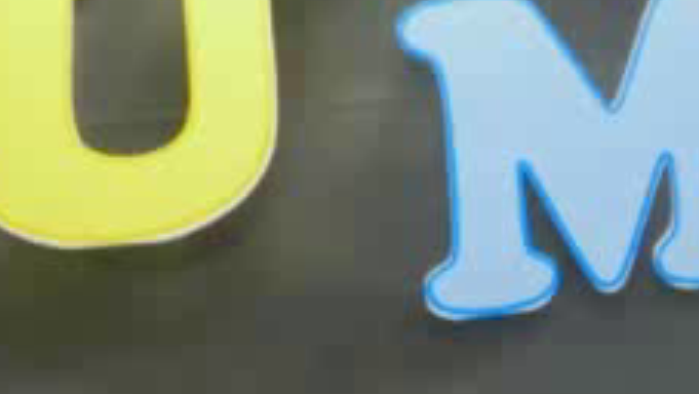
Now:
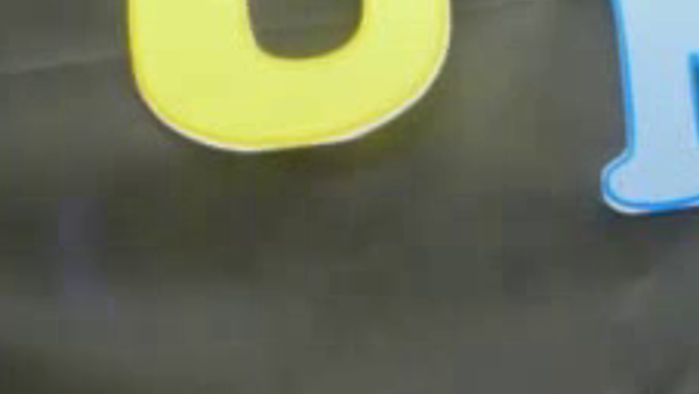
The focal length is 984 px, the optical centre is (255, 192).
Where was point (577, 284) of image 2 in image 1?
[398, 387]
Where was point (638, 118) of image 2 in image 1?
[463, 224]
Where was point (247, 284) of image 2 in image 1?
[60, 379]
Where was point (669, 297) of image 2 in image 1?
out of view
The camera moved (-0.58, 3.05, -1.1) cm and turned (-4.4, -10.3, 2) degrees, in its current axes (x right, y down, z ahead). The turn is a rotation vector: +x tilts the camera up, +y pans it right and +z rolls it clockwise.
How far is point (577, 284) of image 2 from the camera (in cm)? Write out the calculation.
In image 1: (398, 387)
Lens distortion: too large to triangulate
Estimated depth ≈ 83.5 cm
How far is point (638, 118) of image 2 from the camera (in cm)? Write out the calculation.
In image 1: (463, 224)
Lens distortion: too large to triangulate
Estimated depth ≈ 83.0 cm
